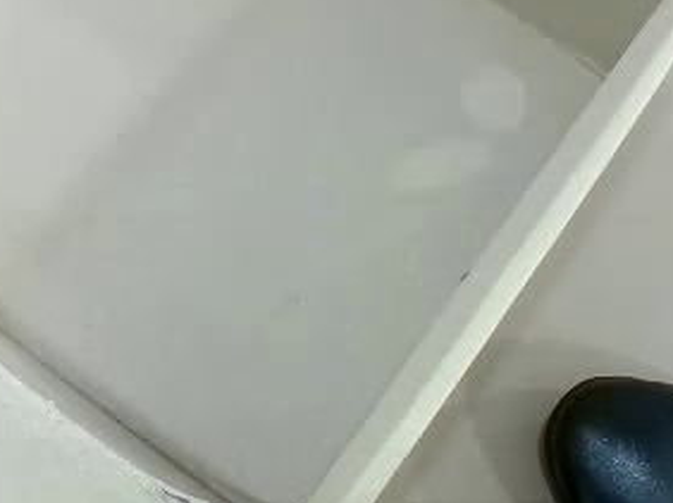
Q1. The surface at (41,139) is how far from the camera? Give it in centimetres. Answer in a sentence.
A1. The range from the camera to the surface at (41,139) is 29.4 centimetres.

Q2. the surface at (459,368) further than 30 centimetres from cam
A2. no

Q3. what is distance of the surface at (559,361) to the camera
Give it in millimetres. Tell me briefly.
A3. The surface at (559,361) is at a depth of 287 millimetres.

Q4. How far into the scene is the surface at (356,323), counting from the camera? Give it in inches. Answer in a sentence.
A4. Looking through the camera, the surface at (356,323) is about 11.2 inches away.

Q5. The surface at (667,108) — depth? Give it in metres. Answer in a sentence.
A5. Looking through the camera, the surface at (667,108) is about 0.319 metres away.

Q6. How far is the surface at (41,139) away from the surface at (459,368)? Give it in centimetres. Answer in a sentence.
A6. The direct distance between the surface at (41,139) and the surface at (459,368) works out to 19.4 centimetres.

